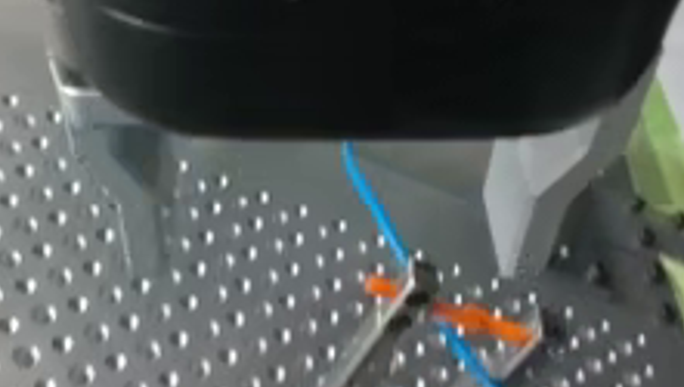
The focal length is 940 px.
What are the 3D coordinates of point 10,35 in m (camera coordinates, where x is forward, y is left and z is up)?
(0.438, 0.157, 0.075)

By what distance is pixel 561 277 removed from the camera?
48.0 cm

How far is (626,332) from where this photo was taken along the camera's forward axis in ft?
1.55

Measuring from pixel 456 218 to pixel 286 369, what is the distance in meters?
0.16

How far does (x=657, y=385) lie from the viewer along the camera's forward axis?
453mm

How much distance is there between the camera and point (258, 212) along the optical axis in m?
0.42

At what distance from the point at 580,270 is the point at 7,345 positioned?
292 mm

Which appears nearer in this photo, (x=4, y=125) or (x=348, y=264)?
(x=4, y=125)

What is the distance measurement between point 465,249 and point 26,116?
0.716 feet

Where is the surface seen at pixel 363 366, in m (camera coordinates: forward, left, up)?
(0.183, -0.004, -0.034)

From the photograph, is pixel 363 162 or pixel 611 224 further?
pixel 611 224

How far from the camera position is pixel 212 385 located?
34.1cm

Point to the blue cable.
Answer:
[376,215]

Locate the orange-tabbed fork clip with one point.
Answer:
(444, 311)

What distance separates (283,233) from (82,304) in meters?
0.11

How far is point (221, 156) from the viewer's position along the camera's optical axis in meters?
0.44

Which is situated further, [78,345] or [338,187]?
[338,187]

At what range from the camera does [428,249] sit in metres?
0.46

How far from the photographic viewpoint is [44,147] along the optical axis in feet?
1.30
